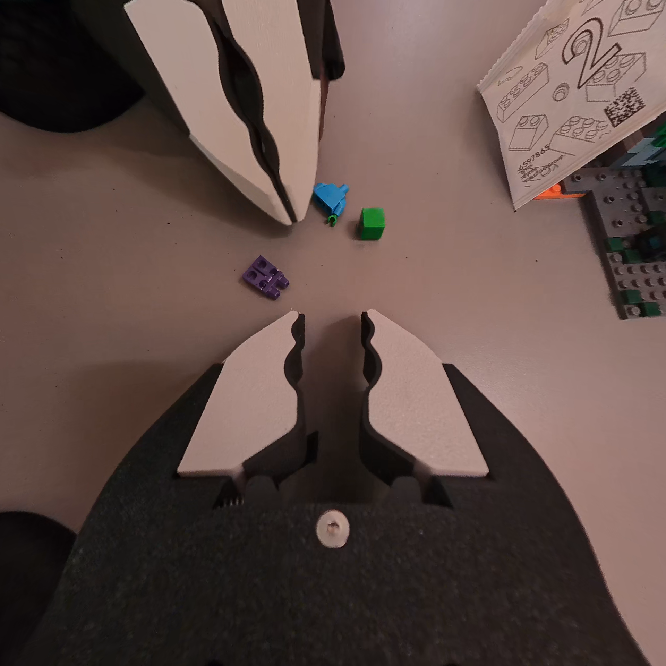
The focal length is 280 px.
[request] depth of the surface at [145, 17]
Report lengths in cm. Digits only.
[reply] 10.2
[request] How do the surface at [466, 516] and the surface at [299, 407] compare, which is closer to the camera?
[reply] surface at [466, 516]
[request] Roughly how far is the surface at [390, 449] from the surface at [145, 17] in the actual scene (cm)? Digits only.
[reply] 16.9
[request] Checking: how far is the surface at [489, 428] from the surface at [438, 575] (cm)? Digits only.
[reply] 3.9
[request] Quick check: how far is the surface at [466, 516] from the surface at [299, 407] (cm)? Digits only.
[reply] 4.5
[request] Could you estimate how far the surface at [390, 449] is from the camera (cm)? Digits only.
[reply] 6.7
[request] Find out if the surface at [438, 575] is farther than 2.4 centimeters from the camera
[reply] yes
